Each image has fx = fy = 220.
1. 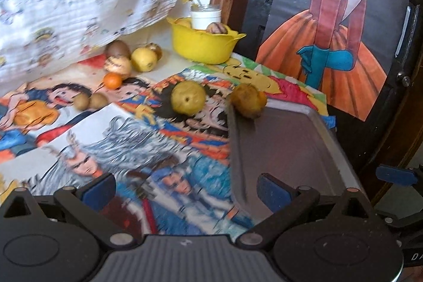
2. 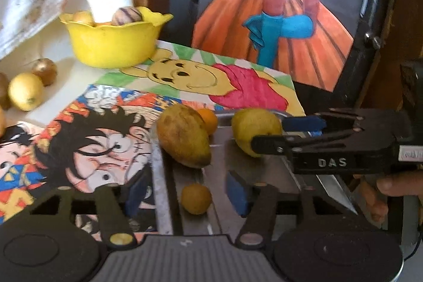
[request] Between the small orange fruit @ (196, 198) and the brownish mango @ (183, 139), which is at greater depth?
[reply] The brownish mango is farther.
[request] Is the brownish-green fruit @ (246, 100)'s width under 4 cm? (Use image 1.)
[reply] No
